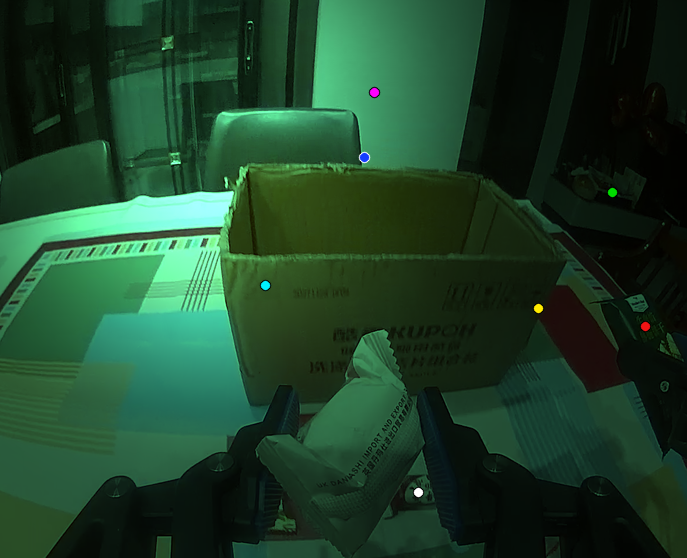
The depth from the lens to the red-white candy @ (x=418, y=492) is 8.2 inches.
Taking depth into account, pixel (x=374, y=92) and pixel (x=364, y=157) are 10.4 inches apart.
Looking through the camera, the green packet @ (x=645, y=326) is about 5.4 inches away.
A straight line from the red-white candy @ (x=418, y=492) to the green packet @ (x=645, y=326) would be 7.0 inches long.
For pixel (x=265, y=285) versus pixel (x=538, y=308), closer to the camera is pixel (x=265, y=285).
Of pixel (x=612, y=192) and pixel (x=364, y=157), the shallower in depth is pixel (x=364, y=157).
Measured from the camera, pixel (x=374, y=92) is 46.4 inches away.
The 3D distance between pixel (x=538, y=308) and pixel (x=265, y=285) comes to 7.7 inches.
